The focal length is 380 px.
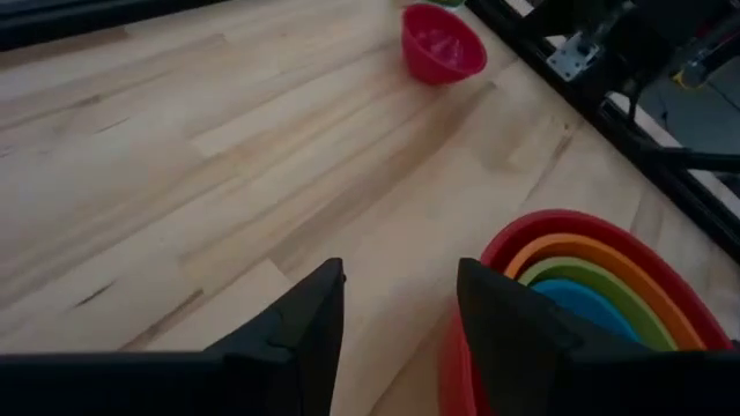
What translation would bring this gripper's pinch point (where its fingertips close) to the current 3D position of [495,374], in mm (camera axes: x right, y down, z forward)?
(17, 17, -27)

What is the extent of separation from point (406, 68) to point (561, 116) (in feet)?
0.906

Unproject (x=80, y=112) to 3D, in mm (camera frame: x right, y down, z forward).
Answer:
(-228, -77, 289)

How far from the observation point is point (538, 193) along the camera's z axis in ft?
1.536

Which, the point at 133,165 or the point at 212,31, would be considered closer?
the point at 133,165

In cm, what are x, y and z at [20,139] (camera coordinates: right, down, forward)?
(-25.0, -5.2, 26.3)

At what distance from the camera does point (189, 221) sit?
284 mm

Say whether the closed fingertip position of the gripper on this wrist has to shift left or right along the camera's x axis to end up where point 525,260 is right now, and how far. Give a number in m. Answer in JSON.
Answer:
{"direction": "right", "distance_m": 0.098}

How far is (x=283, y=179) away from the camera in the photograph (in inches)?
13.10

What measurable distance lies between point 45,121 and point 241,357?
33.9cm

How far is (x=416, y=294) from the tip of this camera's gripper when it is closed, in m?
0.230

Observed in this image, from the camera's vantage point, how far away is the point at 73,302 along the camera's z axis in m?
0.233

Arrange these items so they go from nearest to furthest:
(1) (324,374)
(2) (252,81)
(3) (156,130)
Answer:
(1) (324,374) < (3) (156,130) < (2) (252,81)

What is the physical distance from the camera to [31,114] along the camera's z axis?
27.4 centimetres

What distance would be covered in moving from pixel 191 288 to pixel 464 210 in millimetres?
271

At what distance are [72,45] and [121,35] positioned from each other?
0.041 meters

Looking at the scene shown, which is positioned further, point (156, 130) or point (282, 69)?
point (282, 69)

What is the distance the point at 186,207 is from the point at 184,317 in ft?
0.276

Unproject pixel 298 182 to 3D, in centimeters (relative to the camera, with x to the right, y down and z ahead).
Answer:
(-6.7, -2.7, 33.8)

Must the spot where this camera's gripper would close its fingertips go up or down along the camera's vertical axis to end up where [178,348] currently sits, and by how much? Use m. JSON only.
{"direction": "down", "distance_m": 0.070}

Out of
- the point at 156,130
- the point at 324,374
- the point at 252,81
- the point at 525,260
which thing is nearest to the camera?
the point at 324,374

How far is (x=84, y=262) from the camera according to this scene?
9.63 inches

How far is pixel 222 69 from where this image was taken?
363 mm

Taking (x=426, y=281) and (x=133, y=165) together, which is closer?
(x=133, y=165)

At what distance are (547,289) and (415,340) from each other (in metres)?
0.114

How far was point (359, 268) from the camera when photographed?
0.321 meters

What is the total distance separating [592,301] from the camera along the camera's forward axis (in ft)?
1.011
